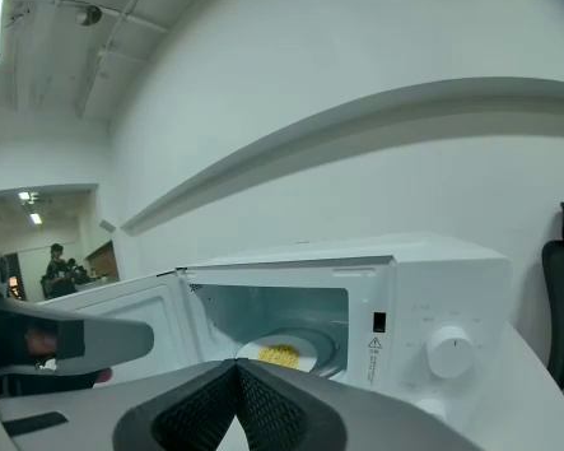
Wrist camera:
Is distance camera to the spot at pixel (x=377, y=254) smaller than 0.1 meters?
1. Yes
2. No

2

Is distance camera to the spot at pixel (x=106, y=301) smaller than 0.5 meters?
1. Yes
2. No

1

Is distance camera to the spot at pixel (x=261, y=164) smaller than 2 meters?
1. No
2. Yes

2

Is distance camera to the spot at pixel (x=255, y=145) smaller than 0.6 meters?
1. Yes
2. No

2

